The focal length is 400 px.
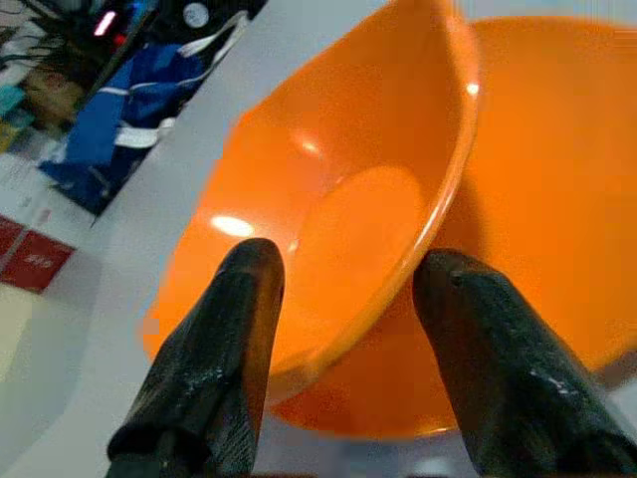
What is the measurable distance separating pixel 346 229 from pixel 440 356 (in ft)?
0.342

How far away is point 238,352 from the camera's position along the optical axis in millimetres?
63

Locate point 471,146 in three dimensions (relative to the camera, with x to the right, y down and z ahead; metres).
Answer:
(0.034, -0.020, 0.091)

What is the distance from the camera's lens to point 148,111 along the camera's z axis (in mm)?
754

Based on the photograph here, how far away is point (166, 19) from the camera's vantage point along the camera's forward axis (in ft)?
2.891

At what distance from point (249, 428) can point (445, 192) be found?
6.1 cm

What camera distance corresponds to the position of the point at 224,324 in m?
0.066

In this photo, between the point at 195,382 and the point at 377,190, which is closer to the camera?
the point at 195,382

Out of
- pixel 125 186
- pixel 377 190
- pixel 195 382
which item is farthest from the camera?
pixel 125 186

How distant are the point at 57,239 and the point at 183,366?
0.766m

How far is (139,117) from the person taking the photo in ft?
2.449

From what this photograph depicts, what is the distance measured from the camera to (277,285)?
9.3 centimetres

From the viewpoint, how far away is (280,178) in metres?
0.224

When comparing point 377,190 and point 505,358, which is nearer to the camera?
point 505,358

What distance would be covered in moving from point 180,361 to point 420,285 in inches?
2.22

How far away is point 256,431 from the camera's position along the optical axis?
72mm

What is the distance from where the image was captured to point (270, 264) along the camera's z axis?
0.292 ft

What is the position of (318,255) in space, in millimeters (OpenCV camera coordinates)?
(0, 10, 192)

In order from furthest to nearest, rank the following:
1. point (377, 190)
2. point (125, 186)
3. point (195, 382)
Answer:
point (125, 186) → point (377, 190) → point (195, 382)

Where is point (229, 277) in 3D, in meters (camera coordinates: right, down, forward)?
(-0.017, 0.008, 0.077)

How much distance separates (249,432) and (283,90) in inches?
7.50

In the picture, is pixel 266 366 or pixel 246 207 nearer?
pixel 266 366
